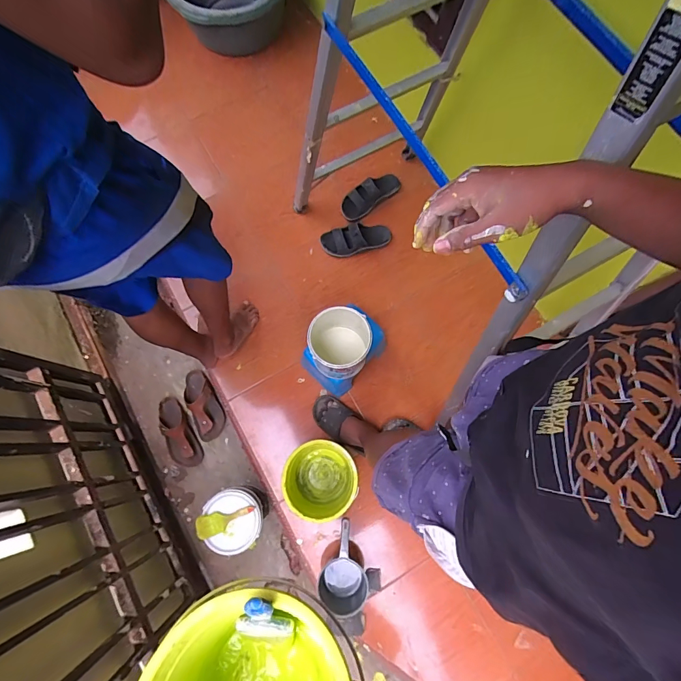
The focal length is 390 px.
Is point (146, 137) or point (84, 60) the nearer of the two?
point (84, 60)

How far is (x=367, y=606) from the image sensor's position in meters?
1.270

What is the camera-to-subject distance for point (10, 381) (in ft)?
3.296

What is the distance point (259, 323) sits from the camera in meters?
1.577

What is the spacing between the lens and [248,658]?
0.554m

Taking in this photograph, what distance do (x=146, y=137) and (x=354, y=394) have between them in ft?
6.166

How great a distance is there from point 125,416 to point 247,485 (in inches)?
21.13

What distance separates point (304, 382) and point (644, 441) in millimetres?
1307

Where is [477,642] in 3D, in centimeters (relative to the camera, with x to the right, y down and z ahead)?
(46.1, 101.5, 129.7)

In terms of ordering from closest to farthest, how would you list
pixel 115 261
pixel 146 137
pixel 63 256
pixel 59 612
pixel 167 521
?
1. pixel 63 256
2. pixel 115 261
3. pixel 59 612
4. pixel 167 521
5. pixel 146 137

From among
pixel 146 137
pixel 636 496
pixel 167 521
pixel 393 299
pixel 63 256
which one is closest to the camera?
pixel 636 496

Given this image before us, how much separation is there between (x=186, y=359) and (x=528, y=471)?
1.456m

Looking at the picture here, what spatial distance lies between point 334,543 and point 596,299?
1115mm

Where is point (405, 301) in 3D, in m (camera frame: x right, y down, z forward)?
(0.269, -0.164, 1.603)

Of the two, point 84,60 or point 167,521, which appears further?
point 167,521

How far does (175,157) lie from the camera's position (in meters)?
2.078

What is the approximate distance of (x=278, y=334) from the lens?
157.7 centimetres

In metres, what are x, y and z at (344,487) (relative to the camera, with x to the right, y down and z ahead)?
(0.015, 0.517, 1.358)

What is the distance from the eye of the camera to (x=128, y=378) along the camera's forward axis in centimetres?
157.1

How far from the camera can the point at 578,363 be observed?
31.7 centimetres

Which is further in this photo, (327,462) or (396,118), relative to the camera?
(327,462)

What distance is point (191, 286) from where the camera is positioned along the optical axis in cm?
116.7

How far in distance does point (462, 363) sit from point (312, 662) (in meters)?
1.215
